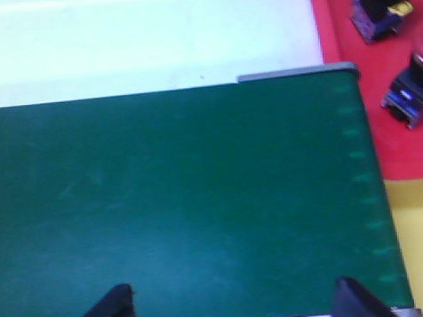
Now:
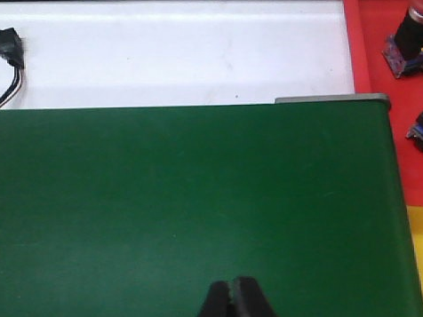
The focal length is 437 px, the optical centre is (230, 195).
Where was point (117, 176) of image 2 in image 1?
[71, 175]
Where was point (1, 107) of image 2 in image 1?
out of view
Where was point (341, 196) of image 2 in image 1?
[313, 177]
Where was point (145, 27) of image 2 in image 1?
[98, 11]
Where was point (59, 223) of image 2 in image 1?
[11, 232]
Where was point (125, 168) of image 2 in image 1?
[79, 166]
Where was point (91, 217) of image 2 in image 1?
[45, 223]
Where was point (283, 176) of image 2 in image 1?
[251, 160]
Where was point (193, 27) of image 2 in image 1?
[149, 7]
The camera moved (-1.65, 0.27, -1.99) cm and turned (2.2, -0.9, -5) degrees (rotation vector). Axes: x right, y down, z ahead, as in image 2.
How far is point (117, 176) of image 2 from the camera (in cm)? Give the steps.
Same point in image 1: (71, 175)
Lens distortion: small
With the camera's turn undone = (71, 175) rotated by (-2.2, 0.9, 5) degrees = (81, 178)
Disparity in x = 81 - 117 = -36 px
Pixels from centre = 81 - 230 = -149 px
Depth = (focal length * move right - pixels from centre * move ahead) / disparity = (437 * (-1.65) - (-149) * (-1.99)) / (-36) = (-721.05 - 296.51) / (-36) = -1017.56 / (-36) = 28.3 cm
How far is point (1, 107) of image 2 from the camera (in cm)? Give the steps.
Same point in image 1: out of view, so can't triangulate
Depth by eye ~ 38.6 cm
